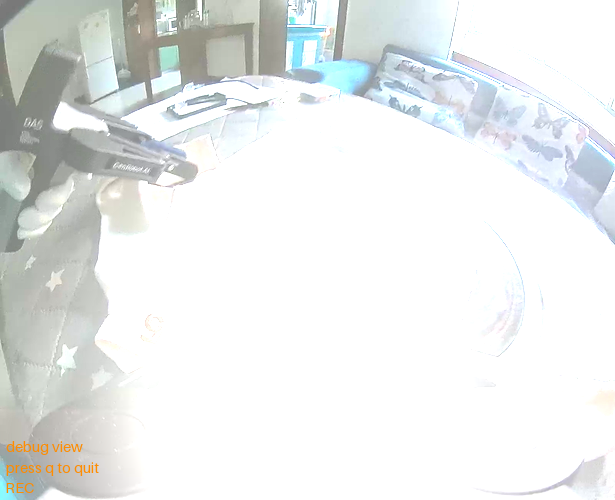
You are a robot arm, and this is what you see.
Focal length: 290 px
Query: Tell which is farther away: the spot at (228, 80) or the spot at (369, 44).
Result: spot at (369, 44)
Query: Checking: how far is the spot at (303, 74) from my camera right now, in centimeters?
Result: 117.7
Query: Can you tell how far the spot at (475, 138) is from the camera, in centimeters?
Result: 128.2
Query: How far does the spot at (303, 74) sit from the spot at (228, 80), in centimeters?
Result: 83.7
